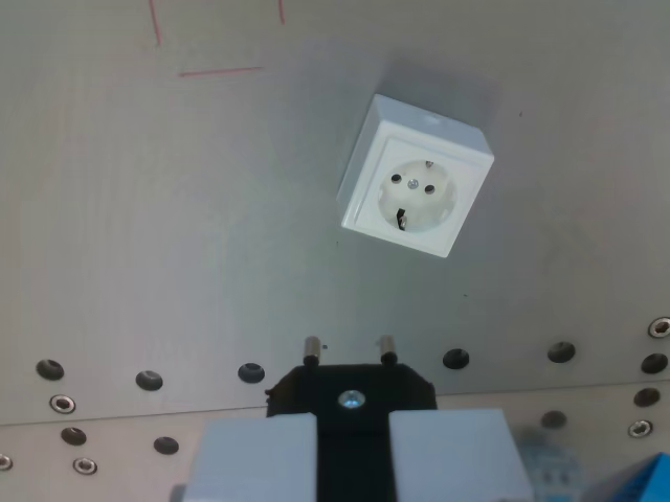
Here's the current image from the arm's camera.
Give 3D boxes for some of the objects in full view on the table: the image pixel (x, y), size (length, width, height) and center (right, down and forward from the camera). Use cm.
- white power socket: [414, 176]; [6.0, 6.0, 5.0]; [3.8, -4.2, 33.8] cm

